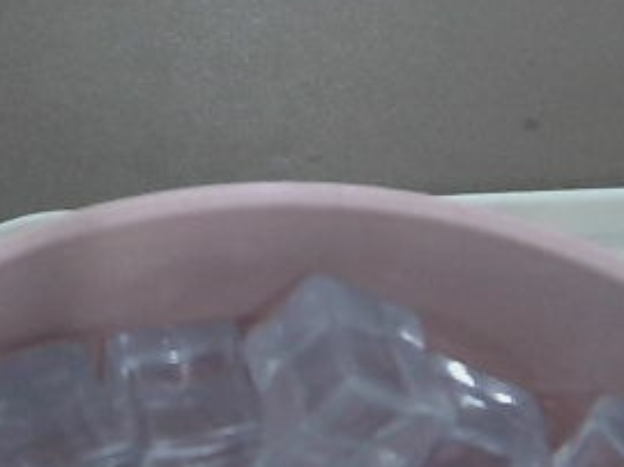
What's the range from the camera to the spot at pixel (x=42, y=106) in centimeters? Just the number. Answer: 24.8
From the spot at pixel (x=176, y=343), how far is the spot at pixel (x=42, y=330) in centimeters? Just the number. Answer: 2.1
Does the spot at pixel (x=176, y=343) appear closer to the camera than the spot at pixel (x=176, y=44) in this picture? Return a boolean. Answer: True
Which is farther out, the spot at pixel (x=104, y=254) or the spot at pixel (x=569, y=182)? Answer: spot at pixel (x=569, y=182)
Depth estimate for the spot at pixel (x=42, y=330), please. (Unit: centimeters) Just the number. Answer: 15.3
